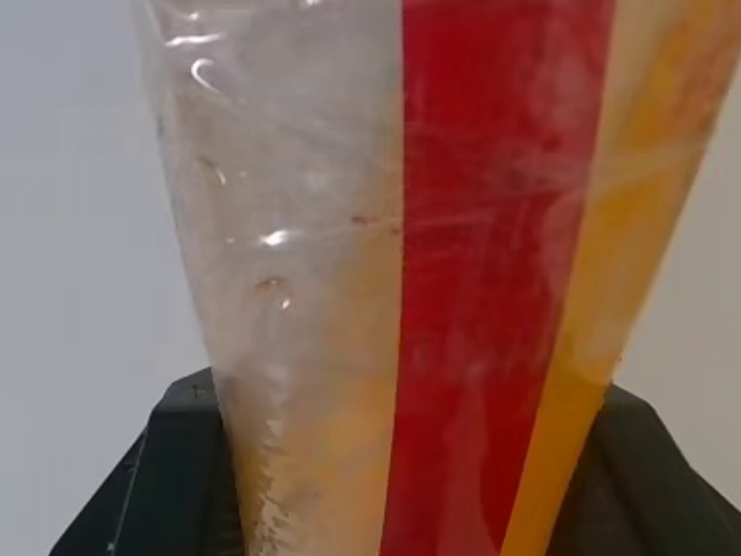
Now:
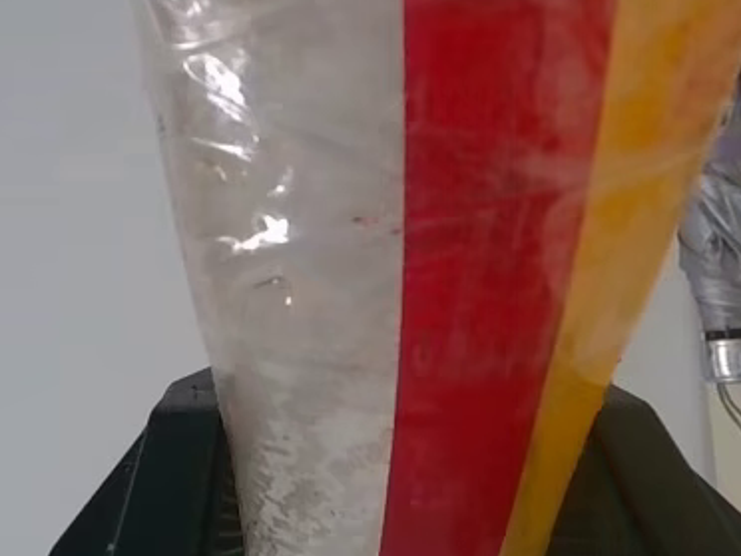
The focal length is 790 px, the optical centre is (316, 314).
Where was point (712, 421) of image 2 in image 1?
hidden
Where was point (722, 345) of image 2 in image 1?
hidden
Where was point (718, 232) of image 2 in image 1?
hidden
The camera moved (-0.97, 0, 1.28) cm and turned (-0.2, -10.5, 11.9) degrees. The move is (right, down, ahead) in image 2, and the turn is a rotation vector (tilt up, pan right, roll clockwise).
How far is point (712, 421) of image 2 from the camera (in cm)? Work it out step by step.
Same point in image 1: hidden, so can't triangulate
Depth by eye ≈ 51.9 cm
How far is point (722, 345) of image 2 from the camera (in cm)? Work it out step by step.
Same point in image 1: hidden, so can't triangulate
Depth by eye ≈ 43.3 cm
